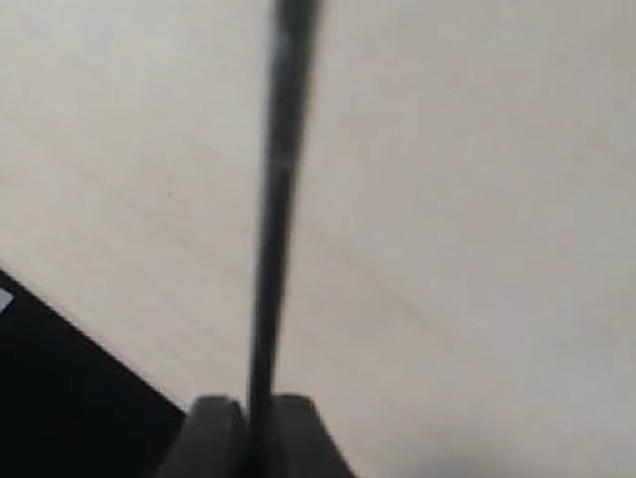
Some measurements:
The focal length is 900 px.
Prompt: How far back from the lens is the spot at pixel (283,269), in centimeters?
Response: Roughly 14.6 cm.

Prompt: Does the spot at pixel (140,230) sit beyond the 8 cm mark from the camera? Write 1 for yes and 0 for no.
Response: 1

Prompt: Distance of the spot at pixel (401,203) relative to the spot at pixel (283,269), in centimeters?
Response: Roughly 2.3 cm.

